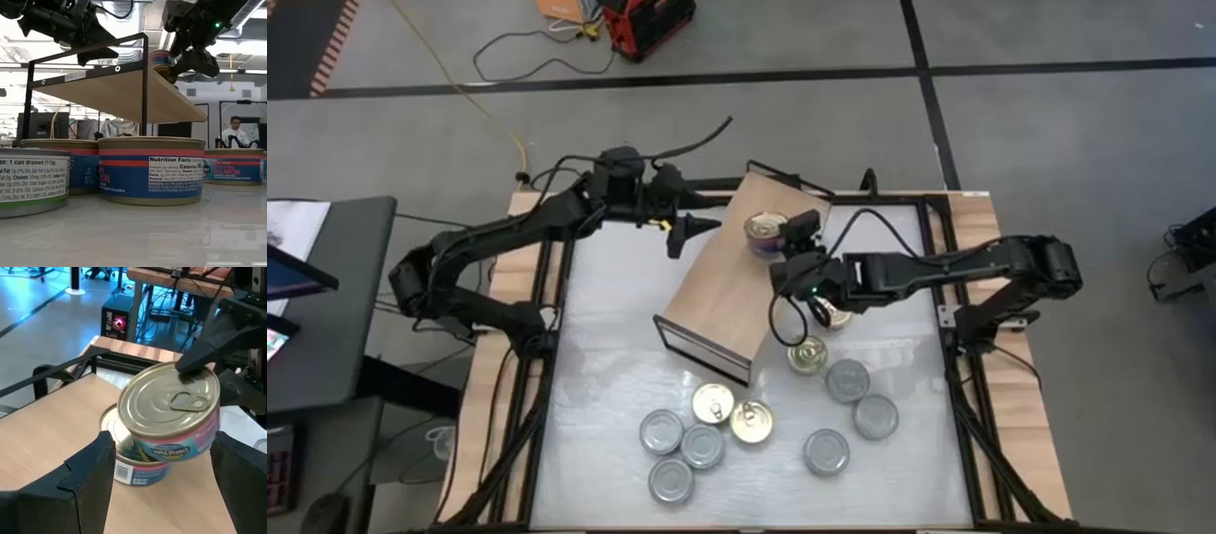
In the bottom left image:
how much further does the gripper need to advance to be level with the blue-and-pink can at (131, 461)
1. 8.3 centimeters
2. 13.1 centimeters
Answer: 1.
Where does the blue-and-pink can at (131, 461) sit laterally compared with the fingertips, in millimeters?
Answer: left: 18 millimeters
